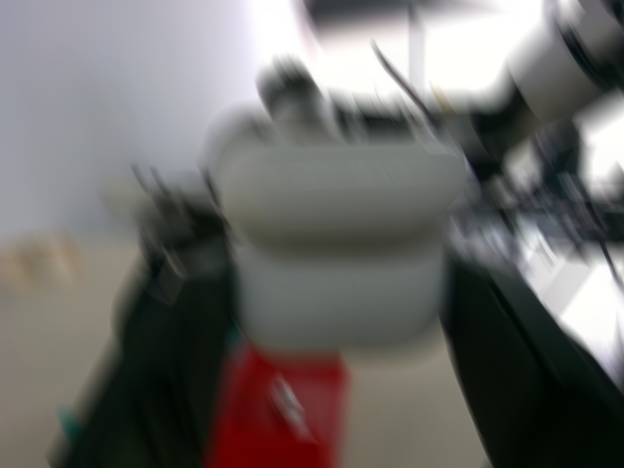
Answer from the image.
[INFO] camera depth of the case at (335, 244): 86 mm.
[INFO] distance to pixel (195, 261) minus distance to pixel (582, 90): -178 mm.
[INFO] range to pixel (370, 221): 79 mm.
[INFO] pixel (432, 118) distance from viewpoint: 335 mm.
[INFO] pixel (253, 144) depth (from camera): 82 mm.
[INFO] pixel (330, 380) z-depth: 317 mm.
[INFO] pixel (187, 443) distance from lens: 65 mm.
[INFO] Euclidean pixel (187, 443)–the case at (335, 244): 48 mm.
